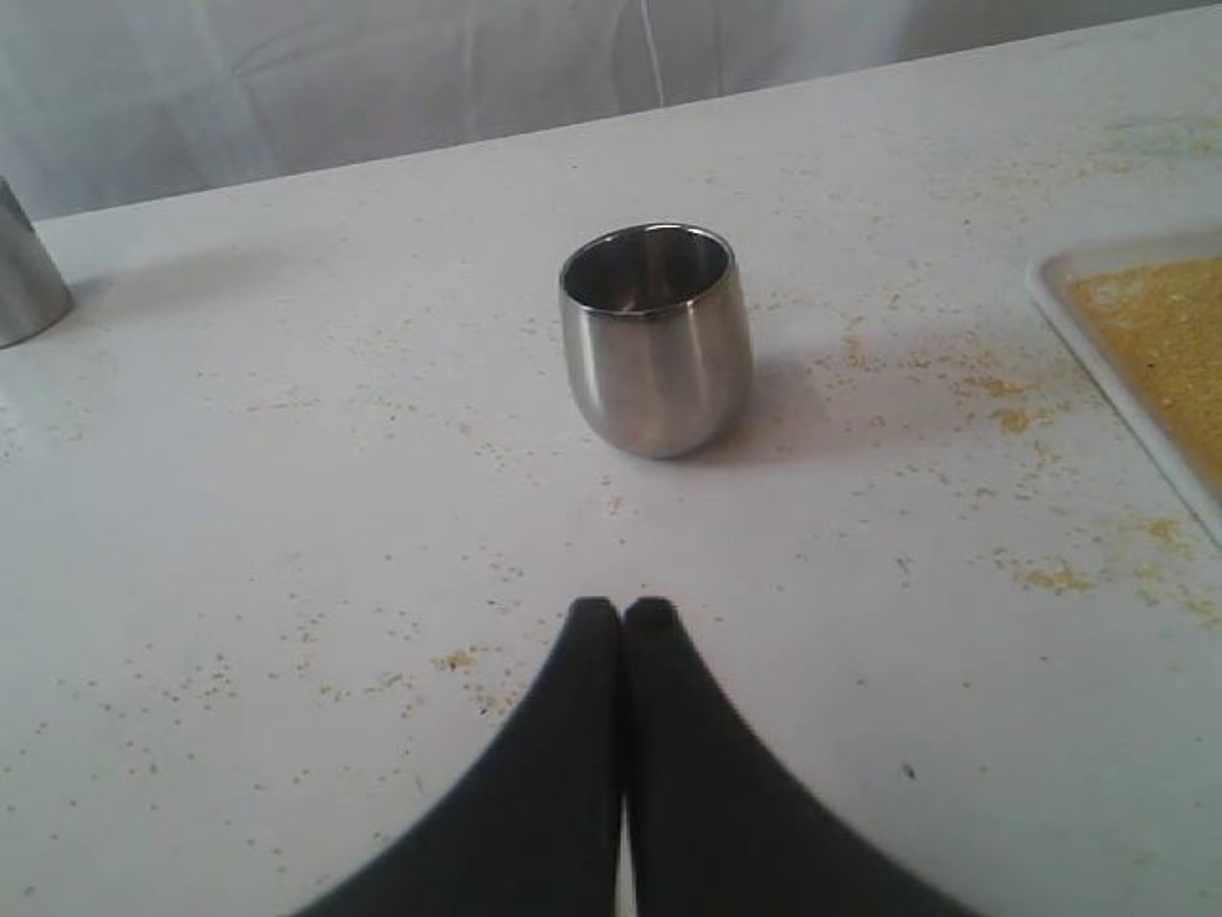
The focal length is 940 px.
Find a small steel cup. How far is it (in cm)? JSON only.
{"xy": [652, 400], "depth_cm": 34.4}
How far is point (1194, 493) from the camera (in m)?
0.317
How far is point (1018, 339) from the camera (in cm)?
40.2
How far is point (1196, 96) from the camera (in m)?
0.561
